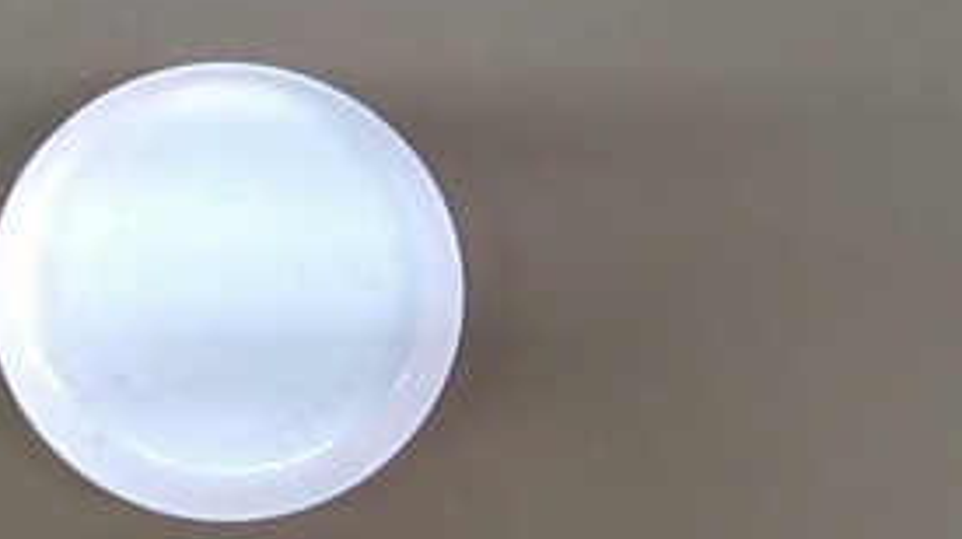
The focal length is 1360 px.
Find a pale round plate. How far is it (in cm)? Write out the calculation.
Pixel: (225, 260)
Opposite edges: (227, 64), (227, 519)
Size in pixels = 519 - 64 = 455 px
Physical size ≈ 18.4 cm
Depth = focal length * physical size / size in pixels = 1360 * 18.4 / 455 = 55.0 cm
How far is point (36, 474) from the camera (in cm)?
56.3
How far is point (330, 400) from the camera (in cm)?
55.2
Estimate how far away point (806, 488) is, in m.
0.565
